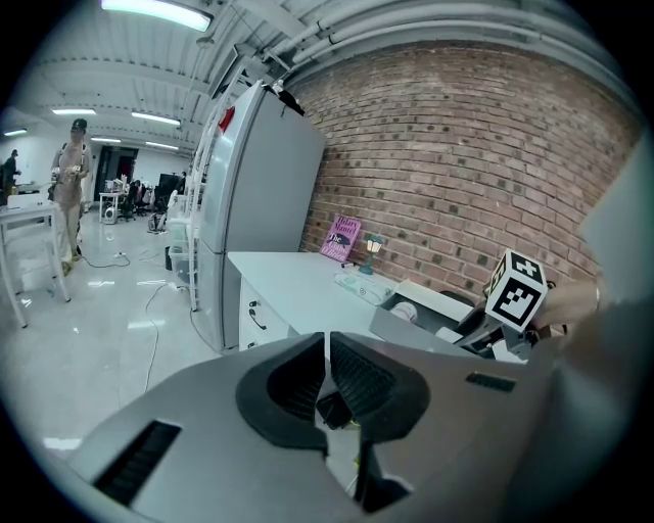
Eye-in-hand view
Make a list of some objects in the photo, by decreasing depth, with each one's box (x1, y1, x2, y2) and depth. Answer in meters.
- purple book: [321, 215, 361, 263]; 0.830 m
- small lantern lamp: [359, 235, 383, 275]; 0.682 m
- gray refrigerator: [197, 82, 325, 349]; 0.646 m
- white drawer cabinet: [239, 278, 296, 350]; 0.465 m
- white table: [228, 252, 524, 363]; 0.376 m
- gray storage box: [370, 281, 473, 356]; 0.290 m
- white cup: [390, 301, 418, 324]; 0.277 m

